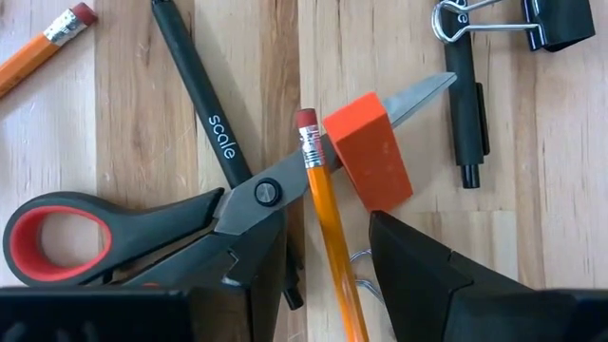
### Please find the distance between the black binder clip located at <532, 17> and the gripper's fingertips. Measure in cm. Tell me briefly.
Looks like 11.2 centimeters.

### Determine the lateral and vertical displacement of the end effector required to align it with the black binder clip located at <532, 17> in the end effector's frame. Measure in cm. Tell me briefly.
The gripper should go 7.8 centimeters right and 7.2 centimeters up.

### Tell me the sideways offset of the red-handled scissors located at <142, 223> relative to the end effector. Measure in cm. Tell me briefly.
For the red-handled scissors located at <142, 223>: 7.3 centimeters left.

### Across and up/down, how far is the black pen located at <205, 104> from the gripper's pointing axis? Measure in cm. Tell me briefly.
The gripper should go 5.0 centimeters left and 3.9 centimeters up.

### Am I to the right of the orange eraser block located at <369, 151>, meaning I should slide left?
nope

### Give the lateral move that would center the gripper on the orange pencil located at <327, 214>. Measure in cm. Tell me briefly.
That's 0.3 centimeters left.

